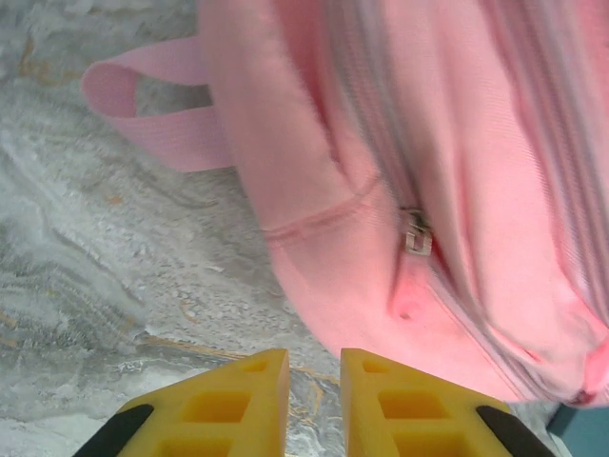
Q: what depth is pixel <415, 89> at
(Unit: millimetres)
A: Approx. 122mm
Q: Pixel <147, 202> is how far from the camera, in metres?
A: Approx. 0.206m
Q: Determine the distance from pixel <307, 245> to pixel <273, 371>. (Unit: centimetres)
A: Approx. 7.8cm
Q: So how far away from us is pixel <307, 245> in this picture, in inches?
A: Approx. 5.9in
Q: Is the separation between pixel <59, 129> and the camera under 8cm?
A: No
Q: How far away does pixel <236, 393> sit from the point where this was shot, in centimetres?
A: Approx. 7.1cm
